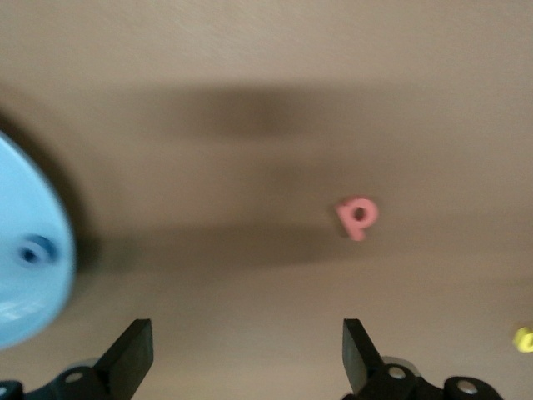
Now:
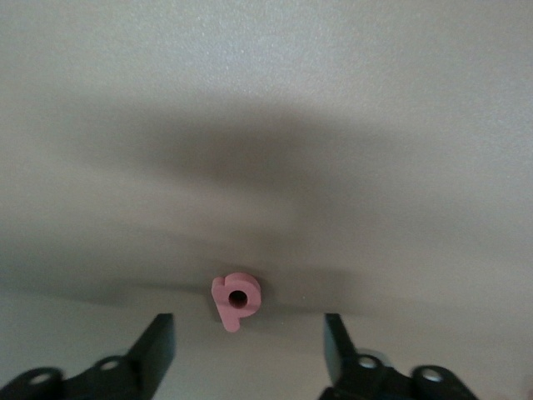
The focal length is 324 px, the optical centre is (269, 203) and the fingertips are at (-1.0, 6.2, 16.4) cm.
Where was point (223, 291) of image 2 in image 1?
[347, 208]
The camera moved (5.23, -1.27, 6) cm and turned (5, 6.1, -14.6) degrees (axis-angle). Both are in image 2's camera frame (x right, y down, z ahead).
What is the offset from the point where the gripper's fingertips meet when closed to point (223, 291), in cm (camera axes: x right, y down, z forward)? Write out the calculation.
Same point in image 1: (347, 208)
Lens distortion: small
With the camera's turn undone = (347, 208) rotated by (-5, -6.1, 14.6) degrees = (305, 251)
Parallax in x = 305 - 223 = 82 px
Pixels from centre = 305 - 269 = 36 px
Depth = (focal length * move right - pixels from centre * move ahead) / parallax = (324 * 5.23 - 36 * 6) / 82 = (1694.52 - 216) / 82 = 1478.52 / 82 = 18.0 cm
Right of the camera = (x - centre x) * depth / focal length = (223 - 269) * 18.0 / 324 = -2.6 cm
Down from the camera = (y - centre y) * depth / focal length = (291 - 203) * 18.0 / 324 = 4.9 cm
Offset = (right, down, depth) - fingertips = (-2.6, 4.9, 18.0) - (-1.0, 6.2, 16.4) = (-1.6, -1.3, 1.6) cm
Between the fingers? no
